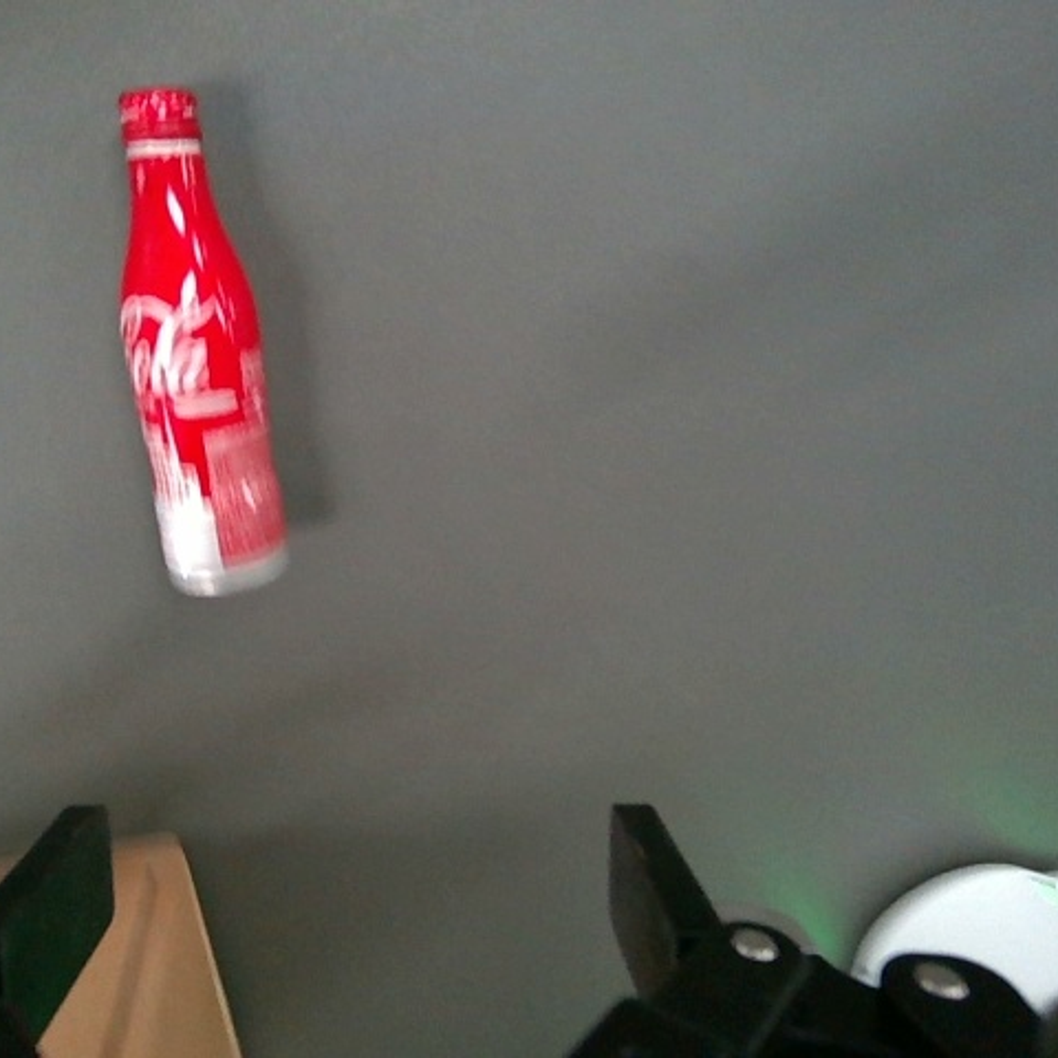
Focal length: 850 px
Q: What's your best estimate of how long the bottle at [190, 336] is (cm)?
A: Probably 18.9 cm.
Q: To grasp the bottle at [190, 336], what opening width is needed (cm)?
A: Approximately 5.0 cm.
